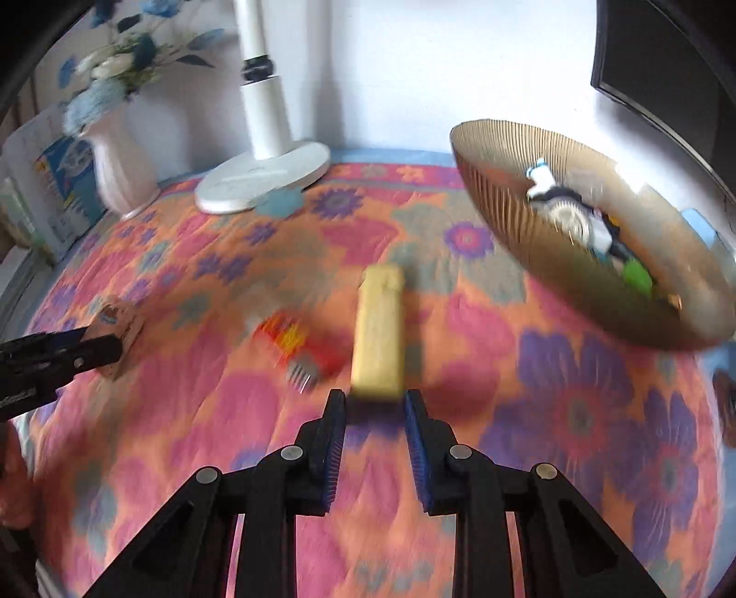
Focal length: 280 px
The yellow block nearer to the lens than pixel column 418, row 433? Reply YES or NO. (Use 'none' if it's out of view.)
Answer: NO
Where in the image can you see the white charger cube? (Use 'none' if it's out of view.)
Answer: none
Point to a red-yellow small pack, then give the depth in cm. (Use 'none' if it's out of view.)
Answer: column 295, row 345, 14 cm
